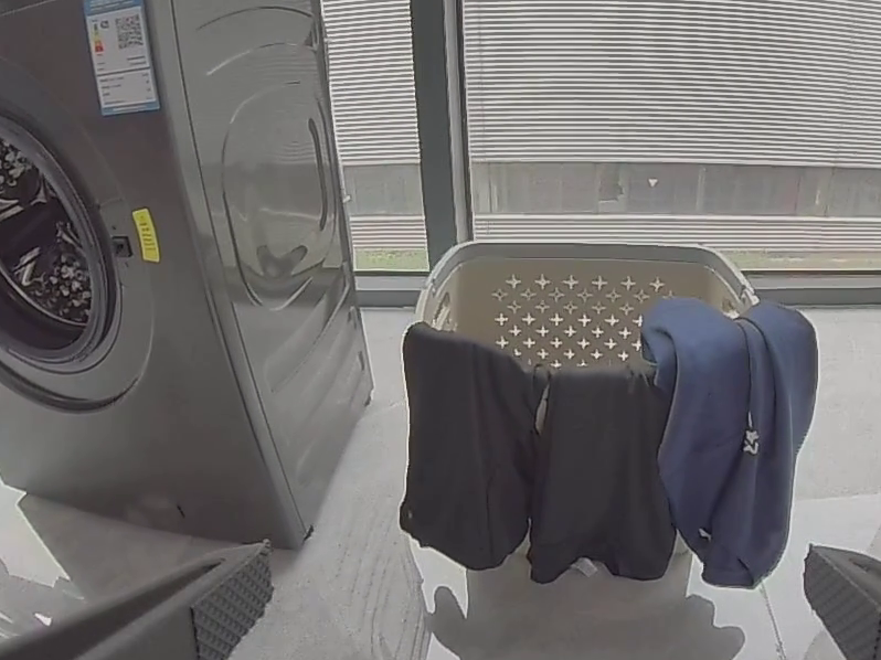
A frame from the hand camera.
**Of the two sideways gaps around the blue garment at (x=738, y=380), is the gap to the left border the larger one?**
Yes

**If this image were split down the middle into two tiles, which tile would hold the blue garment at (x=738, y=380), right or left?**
Right

